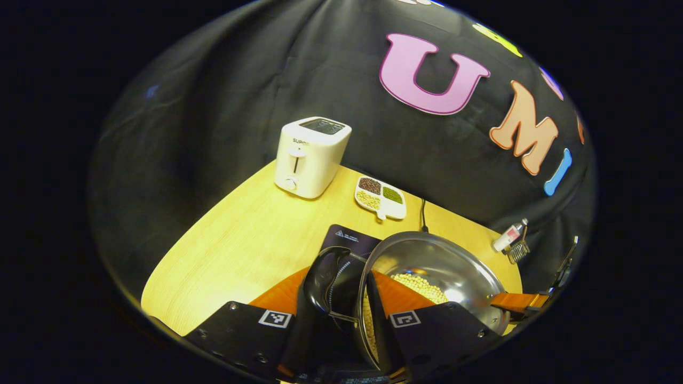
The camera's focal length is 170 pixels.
What's the camera depth reading for the pot at pixel (432, 266), in mm? Just the number.
214

What's the camera depth reading for the cooktop at pixel (347, 239), in mm? Just the number.
261

What's the camera depth reading for the point at (394, 115), in mm? Just the number.
439

What's the camera depth reading for the point at (251, 182), in mm? Just the number.
376

What's the camera depth reading for the point at (298, 160), in mm? Just the number.
328

What's the camera depth reading for the point at (253, 232), in mm? Just the number.
267

What distance is the point at (315, 294) from the camera at, in mm? Just the number.
91

